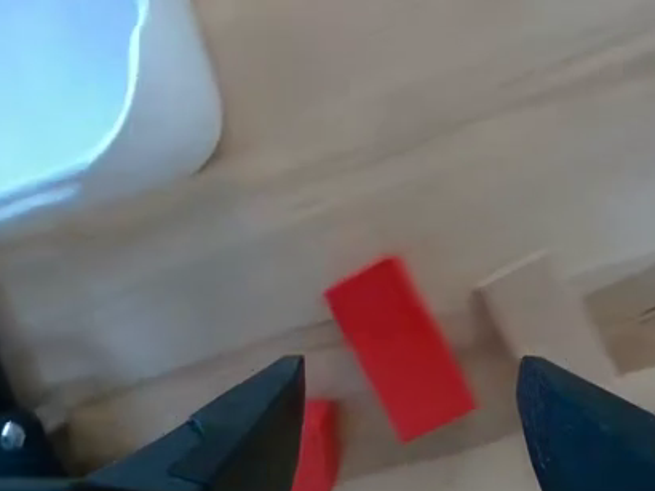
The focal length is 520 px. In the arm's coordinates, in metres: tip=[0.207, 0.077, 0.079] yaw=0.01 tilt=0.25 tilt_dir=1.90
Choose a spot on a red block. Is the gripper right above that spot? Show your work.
Red block: pixel (389, 327)
Spot straight below the gripper: (419, 324)
Error right in the picture ≈ -0.010 m
Error up in the picture ≈ -0.001 m
Picture right, in the arm's axes = (cos(yaw), sin(yaw)) = (cos(0.01), sin(0.01)) = (1.000, 0.010)
Picture up, in the arm's axes = (-sin(yaw), cos(yaw)) = (-0.010, 1.000)
Move = error right · picture right + error up · picture up = -0.010 · (1.000, 0.010) + (-0.001) · (-0.010, 1.000) = (-0.010, -0.001) m
Target = tip + move = (0.207, 0.077) + (-0.010, -0.001) = (0.197, 0.076) m
Distance to move = √((-0.010)² + (-0.001)²) = 0.010 m
Lined up (within 0.02 m)? 0.010 < 0.02, so yes
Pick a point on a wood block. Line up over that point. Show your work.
Wood block: pixel (534, 304)
Spot straight below the gripper: (419, 324)
Error right in the picture ≈ 0.045 m
Error up in the picture ≈ 0.005 m
Picture right, in the arm's axes = (cos(yaw), sin(yaw)) = (cos(0.01), sin(0.01)) = (1.000, 0.010)
Picture up, in the arm's axes = (-sin(yaw), cos(yaw)) = (-0.010, 1.000)
Move = error right · picture right + error up · picture up = 0.045 · (1.000, 0.010) + 0.005 · (-0.010, 1.000) = (0.045, 0.005) m
Target = tip + move = (0.207, 0.077) + (0.045, 0.005) = (0.252, 0.082) m
Distance to move = √(0.045² + 0.005²) = 0.045 m
Lined up before moving (within 0.02 m)? 0.045 ≥ 0.02, so no
